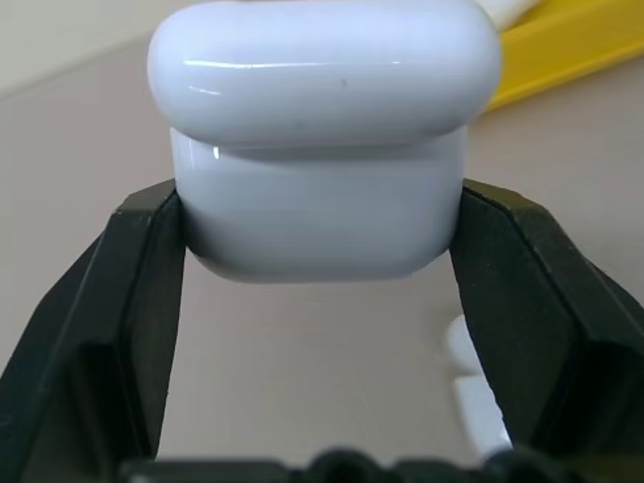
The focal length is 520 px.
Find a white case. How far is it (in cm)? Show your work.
Pixel: (324, 148)
Endpoints: (173, 146), (465, 132)
Apparent size = sqrt((465 - 173)**2 + (146 - 132)**2) = 292 px
Physical size ~ 4.6 cm
Distance = focal length * physical size / apparent size = 520 * 4.6 / 292 = 8.2 cm
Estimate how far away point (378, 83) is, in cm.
6.9
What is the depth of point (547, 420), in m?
0.07
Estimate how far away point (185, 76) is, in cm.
7.0
